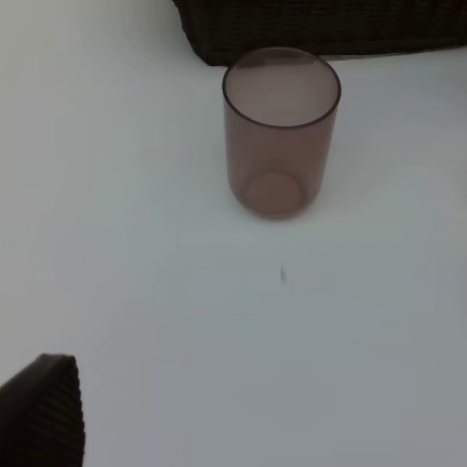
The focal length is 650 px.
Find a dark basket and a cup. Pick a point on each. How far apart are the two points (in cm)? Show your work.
Dark basket: pixel (320, 1), depth ≈ 47.4 cm
Cup: pixel (281, 91), depth ≈ 39.8 cm
Difference across the image ≈ 8.4 cm
Depth difference = 47.4 - 39.8 = 7.6 cm
Straight-line distance = sqrt(difference across the image^2 + depth difference^2) = sqrt(8.4^2 + 7.6^2) = 11.3 cm
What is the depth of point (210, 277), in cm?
40.5
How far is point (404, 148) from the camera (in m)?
0.480
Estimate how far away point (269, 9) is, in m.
0.474
